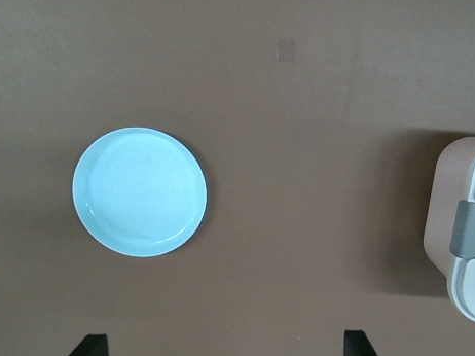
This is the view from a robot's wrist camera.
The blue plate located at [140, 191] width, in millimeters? Somewhere near 188 mm.
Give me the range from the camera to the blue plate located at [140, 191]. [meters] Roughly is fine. Roughly 0.57 m.
